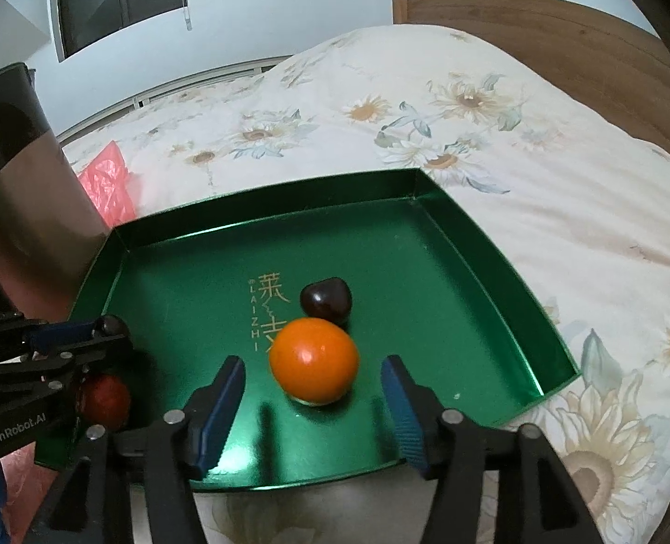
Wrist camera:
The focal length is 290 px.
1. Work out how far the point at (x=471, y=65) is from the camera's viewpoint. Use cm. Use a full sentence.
As far as I can tell, the point at (x=471, y=65) is 42.1 cm from the camera.
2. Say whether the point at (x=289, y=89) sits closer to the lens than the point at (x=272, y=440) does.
No.
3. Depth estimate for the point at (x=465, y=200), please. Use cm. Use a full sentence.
The camera depth at the point at (x=465, y=200) is 25.9 cm.
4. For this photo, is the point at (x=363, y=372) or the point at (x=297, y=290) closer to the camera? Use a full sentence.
In this photo, of the point at (x=363, y=372) and the point at (x=297, y=290), the one closer to the camera is the point at (x=363, y=372).
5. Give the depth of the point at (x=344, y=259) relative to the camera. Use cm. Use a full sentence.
The distance from the camera to the point at (x=344, y=259) is 20.8 cm.
